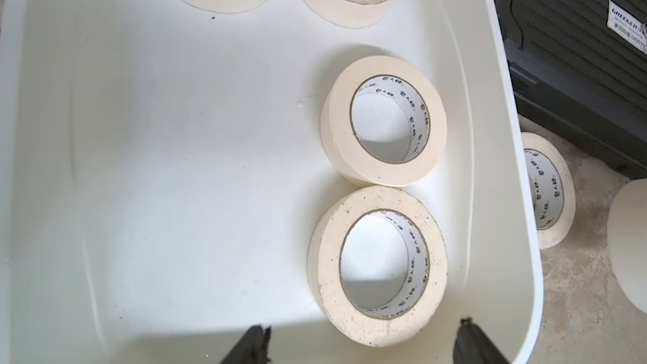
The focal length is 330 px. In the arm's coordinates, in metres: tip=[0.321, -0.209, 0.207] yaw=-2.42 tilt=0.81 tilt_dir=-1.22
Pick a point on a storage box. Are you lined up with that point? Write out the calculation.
Storage box: pixel (189, 138)
Where the gripper would land, going straight down: (286, 288)
Error right in the image ≈ -0.084 m
Error up in the image ≈ 0.113 m
Image right, in the arm's axes = (cos(yaw), sin(yaw)) = (cos(-2.42), sin(-2.42)) = (-0.751, -0.661)
Image up, in the arm's axes = (-sin(yaw), cos(yaw)) = (0.661, -0.751)
Move = error right × image right + error up × image up = -0.084 × (-0.751, -0.661) + 0.113 × (0.661, -0.751) = (0.138, -0.029) m
New position = tip + move = (0.321, -0.209) + (0.138, -0.029) = (0.459, -0.238) m
Distance to move = √(0.138² + (-0.029)²) = 0.141 m
Lined up (within 0.02 m)? 0.141 ≥ 0.02, so no
